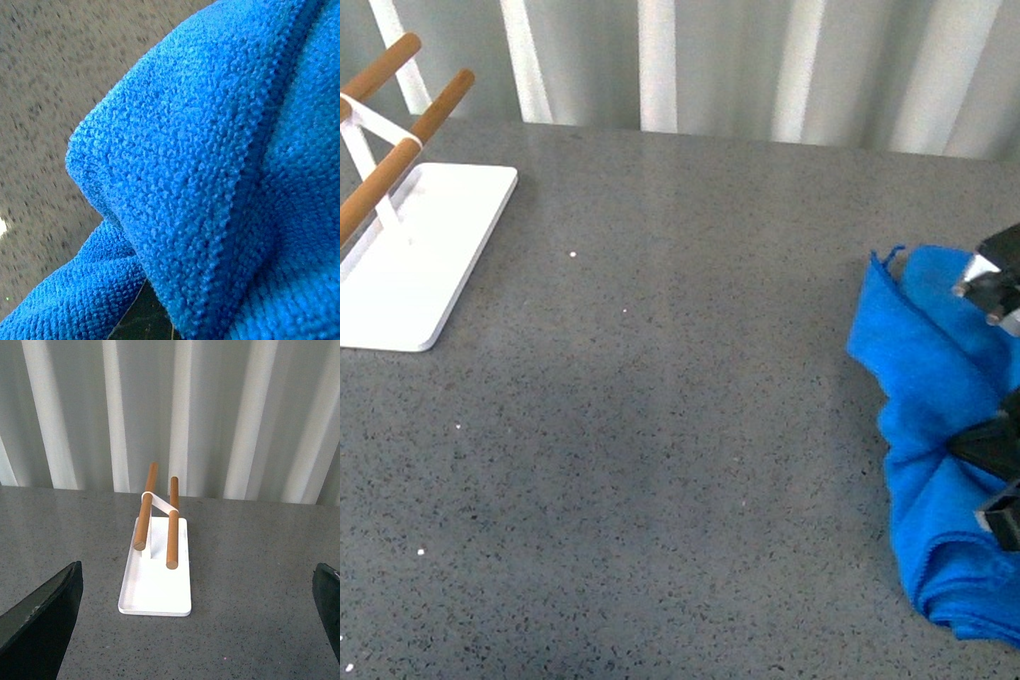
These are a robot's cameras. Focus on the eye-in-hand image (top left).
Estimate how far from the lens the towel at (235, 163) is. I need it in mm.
59 millimeters
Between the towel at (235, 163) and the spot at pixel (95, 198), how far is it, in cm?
3.9 centimeters
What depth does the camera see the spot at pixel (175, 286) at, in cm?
5.9 centimeters
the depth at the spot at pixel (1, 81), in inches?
5.9 inches
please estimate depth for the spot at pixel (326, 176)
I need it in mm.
65 millimeters
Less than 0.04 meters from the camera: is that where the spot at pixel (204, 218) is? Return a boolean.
false
